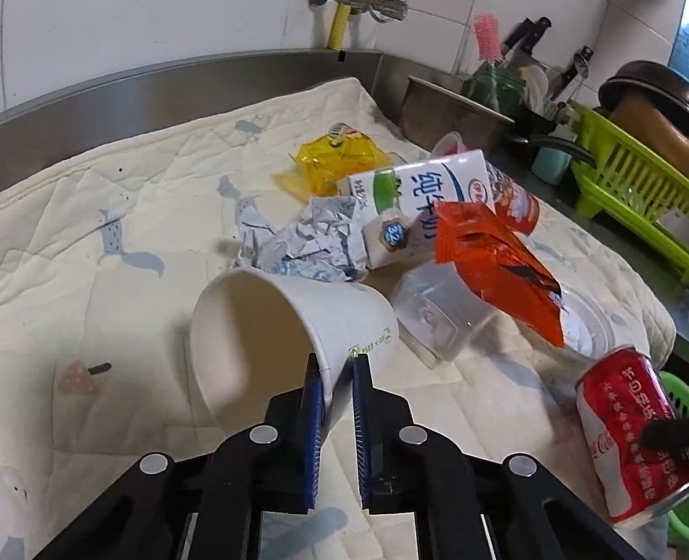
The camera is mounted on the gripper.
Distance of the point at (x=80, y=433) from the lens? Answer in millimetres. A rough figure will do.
Somewhere near 124 millimeters.
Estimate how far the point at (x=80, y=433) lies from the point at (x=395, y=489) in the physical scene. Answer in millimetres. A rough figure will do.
It comes to 151 millimeters.
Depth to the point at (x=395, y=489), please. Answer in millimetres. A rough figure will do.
Roughly 66 millimeters from the viewpoint.
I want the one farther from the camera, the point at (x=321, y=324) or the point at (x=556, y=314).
The point at (x=556, y=314) is deeper.
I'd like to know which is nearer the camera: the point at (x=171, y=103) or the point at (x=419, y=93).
The point at (x=171, y=103) is closer.
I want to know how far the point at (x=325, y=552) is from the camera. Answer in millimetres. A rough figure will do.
Its depth is about 120 millimeters.
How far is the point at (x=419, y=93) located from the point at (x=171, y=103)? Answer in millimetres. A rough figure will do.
About 358 millimeters, straight-line.
